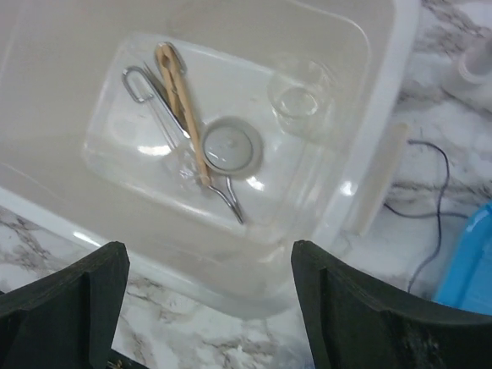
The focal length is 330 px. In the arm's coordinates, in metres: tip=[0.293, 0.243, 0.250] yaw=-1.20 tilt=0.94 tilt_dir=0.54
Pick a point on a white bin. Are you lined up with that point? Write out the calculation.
White bin: at (36, 88)
Spot straight below the gripper: (264, 233)
Gap right in the image ≈ -0.225 m
Gap up in the image ≈ 0.154 m
Image right, in the arm's axes = (cos(yaw), sin(yaw)) = (cos(-1.20), sin(-1.20)) = (0.362, -0.932)
Image up, in the arm's axes = (-sin(yaw), cos(yaw)) = (0.932, 0.362)
Move = gap right * image right + gap up * image up = -0.225 * (0.362, -0.932) + 0.154 * (0.932, 0.362) = (0.062, 0.265) m
New position = tip + move = (0.293, 0.243) + (0.062, 0.265) = (0.355, 0.508) m
Length of the move = sqrt(0.062^2 + 0.265^2) = 0.272 m
Lined up (within 0.02 m)? 0.272 >= 0.02, so no
